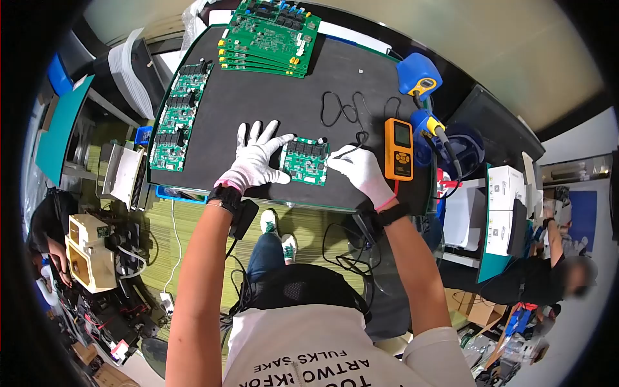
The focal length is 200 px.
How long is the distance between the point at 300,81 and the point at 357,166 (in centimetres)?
24.5

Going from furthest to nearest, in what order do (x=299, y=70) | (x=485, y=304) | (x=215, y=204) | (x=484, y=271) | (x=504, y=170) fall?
(x=485, y=304) → (x=484, y=271) → (x=504, y=170) → (x=299, y=70) → (x=215, y=204)

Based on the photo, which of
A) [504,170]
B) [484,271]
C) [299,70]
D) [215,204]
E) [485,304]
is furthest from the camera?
[485,304]

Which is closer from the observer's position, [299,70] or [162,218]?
[299,70]

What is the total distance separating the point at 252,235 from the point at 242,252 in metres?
0.149

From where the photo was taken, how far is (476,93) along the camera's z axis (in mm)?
620

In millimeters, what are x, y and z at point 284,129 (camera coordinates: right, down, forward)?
(-81, -138, 390)

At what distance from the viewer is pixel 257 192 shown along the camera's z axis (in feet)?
1.196

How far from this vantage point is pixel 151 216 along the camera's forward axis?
98.7 cm

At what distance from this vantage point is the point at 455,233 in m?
0.976

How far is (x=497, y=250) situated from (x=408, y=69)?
82.8 centimetres

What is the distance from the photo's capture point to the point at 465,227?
3.063ft

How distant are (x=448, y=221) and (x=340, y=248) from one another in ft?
2.377

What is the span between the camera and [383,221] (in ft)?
1.134

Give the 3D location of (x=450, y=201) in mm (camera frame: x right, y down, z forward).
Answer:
(809, 34, 1074)

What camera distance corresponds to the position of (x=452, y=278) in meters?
1.109

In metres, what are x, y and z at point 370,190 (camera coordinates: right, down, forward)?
(0.083, -0.010, 0.340)

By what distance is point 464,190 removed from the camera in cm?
100.7

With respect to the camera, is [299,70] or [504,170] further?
[504,170]

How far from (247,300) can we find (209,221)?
237 mm

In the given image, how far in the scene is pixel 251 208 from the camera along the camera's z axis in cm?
31.6

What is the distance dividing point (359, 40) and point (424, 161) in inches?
22.87

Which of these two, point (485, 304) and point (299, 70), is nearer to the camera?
point (299, 70)
